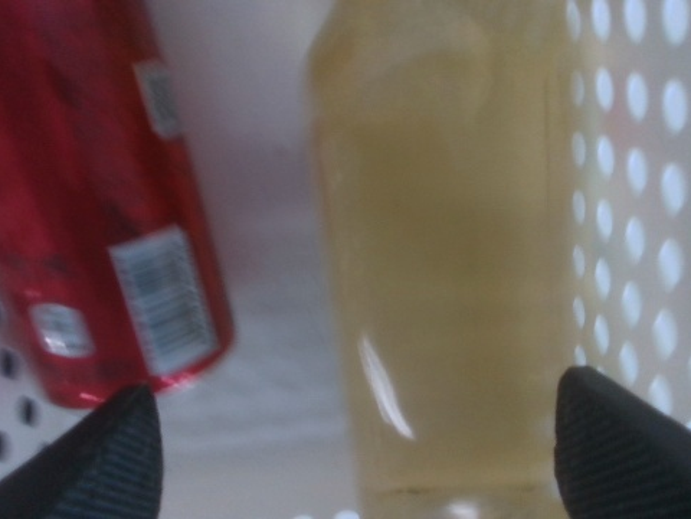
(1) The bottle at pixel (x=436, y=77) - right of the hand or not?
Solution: yes
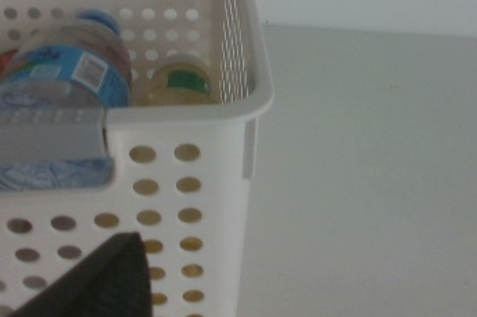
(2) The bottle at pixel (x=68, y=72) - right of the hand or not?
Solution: no
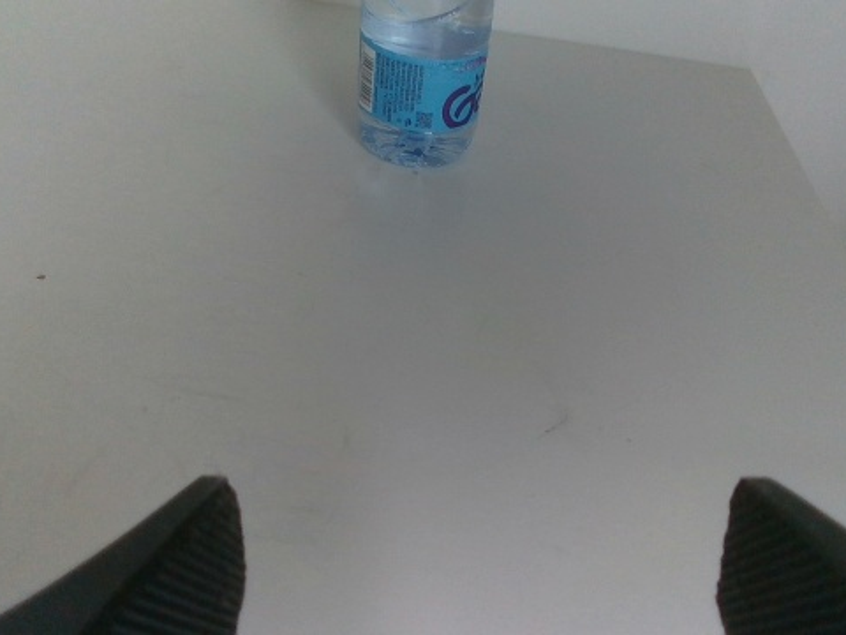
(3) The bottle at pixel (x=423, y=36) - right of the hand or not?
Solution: no
